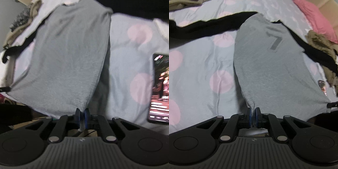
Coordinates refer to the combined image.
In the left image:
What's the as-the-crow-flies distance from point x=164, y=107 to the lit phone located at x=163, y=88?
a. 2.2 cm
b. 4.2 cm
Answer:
b. 4.2 cm
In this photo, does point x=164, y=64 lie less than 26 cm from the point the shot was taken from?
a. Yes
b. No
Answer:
a. Yes
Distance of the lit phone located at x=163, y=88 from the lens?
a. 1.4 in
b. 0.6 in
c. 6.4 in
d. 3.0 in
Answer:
c. 6.4 in
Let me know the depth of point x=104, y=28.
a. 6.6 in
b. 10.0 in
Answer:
b. 10.0 in
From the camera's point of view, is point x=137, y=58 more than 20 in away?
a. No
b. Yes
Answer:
a. No
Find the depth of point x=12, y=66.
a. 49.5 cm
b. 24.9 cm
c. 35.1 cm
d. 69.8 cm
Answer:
a. 49.5 cm
